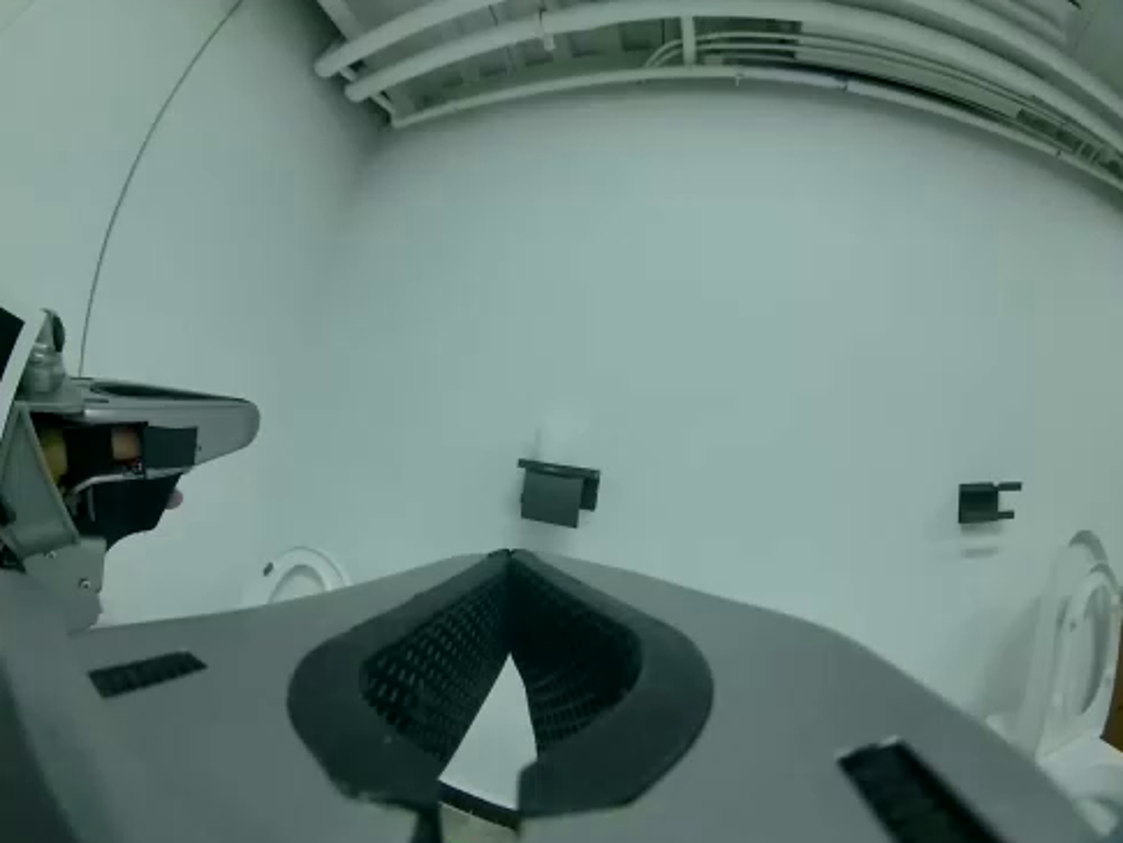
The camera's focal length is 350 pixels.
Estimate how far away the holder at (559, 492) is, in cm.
79.7
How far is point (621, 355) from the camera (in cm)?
88.1
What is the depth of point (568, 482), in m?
0.75
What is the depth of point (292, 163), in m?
1.13
